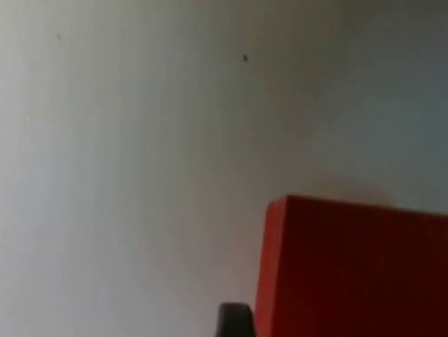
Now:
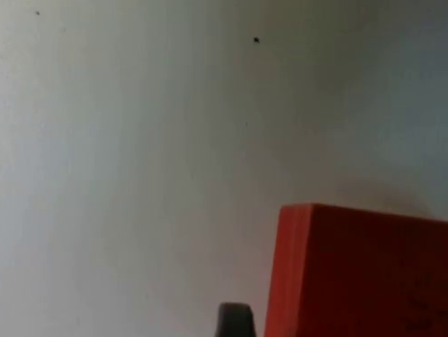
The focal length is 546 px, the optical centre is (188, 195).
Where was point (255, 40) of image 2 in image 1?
[245, 57]
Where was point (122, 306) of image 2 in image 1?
[127, 294]
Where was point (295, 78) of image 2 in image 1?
[280, 90]
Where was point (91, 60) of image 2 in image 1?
[98, 76]
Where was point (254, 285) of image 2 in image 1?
[245, 274]
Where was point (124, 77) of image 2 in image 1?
[128, 90]
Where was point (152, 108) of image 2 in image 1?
[153, 118]
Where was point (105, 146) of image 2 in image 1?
[111, 151]
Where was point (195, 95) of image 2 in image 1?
[191, 105]
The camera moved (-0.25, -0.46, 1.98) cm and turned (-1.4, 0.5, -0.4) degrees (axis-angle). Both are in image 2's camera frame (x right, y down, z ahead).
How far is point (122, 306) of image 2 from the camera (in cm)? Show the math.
In image 1: (127, 294)
Lens distortion: small
Corrected for the turn = (127, 294) rotated by (1.4, -0.5, 0.4) degrees = (122, 280)
Parallax in y = 280 − 306 = -26 px
Pixels from centre = 280 − 195 = 85 px
Depth = (focal length × move down − pixels from centre × move ahead) / parallax = (546 × (-0.46) − 85 × 1.98) / (-26) = (-251.16 − 168.3) / (-26) = -419.46 / (-26) = 16.1 cm
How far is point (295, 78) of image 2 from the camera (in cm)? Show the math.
In image 1: (280, 90)
Lens distortion: small
Corrected for the turn = (280, 90) rotated by (1.4, -0.5, 0.4) degrees = (276, 77)
Parallax in x = 276 − 295 = -19 px
Pixels from centre = 276 − 188 = 88 px
Depth = (focal length × move right − pixels from centre × move ahead) / parallax = (546 × (-0.25) − 88 × 1.98) / (-19) = (-136.5 − 174.24) / (-19) = -310.74 / (-19) = 16.4 cm
